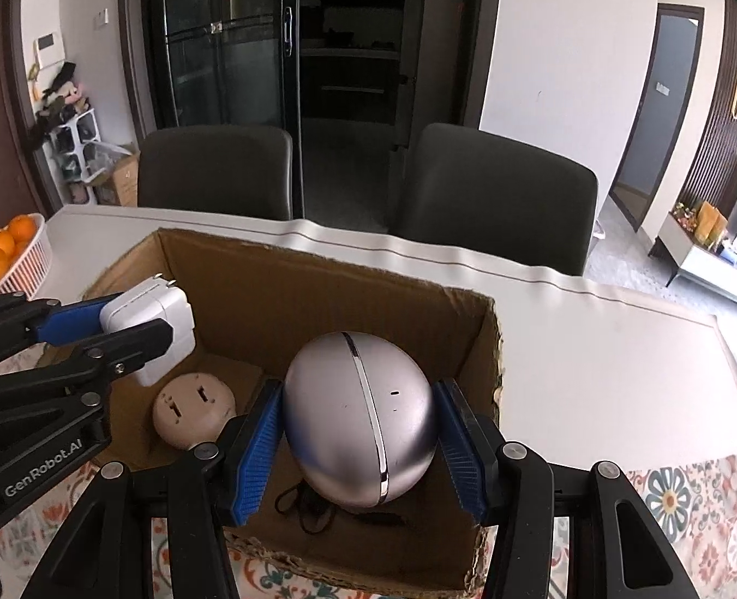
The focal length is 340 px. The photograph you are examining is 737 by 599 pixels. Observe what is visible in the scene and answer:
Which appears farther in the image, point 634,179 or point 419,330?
point 634,179

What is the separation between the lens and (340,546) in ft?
0.65

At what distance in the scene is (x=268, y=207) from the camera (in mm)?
511

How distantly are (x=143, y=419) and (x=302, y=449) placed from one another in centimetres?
21.0

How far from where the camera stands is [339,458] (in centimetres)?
9.1

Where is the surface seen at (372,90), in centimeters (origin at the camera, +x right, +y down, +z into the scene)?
(5.1, -188.5, 261.3)

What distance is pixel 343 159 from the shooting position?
7.680ft

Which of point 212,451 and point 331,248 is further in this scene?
point 331,248

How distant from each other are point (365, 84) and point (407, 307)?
309.1cm

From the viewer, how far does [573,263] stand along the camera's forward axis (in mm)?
559

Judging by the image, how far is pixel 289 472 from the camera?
23.4cm

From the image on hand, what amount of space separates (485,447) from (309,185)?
7.027 feet

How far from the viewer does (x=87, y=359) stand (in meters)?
0.09

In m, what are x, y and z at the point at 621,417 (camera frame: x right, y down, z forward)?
(0.282, 0.130, 0.278)

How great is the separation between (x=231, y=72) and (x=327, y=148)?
4.582 feet

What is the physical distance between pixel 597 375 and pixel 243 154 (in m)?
0.60

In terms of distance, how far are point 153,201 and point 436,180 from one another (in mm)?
550

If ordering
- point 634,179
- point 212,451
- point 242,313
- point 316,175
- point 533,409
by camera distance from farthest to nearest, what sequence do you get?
point 634,179 > point 316,175 > point 533,409 > point 242,313 > point 212,451

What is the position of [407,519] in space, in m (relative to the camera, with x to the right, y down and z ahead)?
(0.030, 0.164, 0.212)

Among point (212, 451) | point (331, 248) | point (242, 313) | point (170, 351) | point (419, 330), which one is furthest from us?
point (331, 248)

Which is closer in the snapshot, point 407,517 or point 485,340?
point 485,340

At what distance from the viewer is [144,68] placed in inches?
41.03

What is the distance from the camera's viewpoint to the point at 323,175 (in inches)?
84.10
